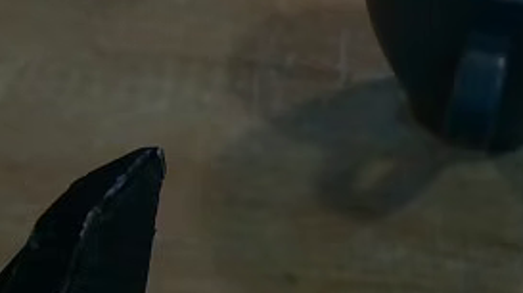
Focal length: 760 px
The handle at <472, 115>: how wide?
1.2 cm
how long is the handle at <472, 115>
1. 1.6 cm 2. 2.8 cm 3. 0.9 cm 4. 5.0 cm
2
The handle at <472, 115> is how far from the camera?
1. 19.6 cm 2. 5.4 cm 3. 2.9 cm 4. 10.3 cm
1
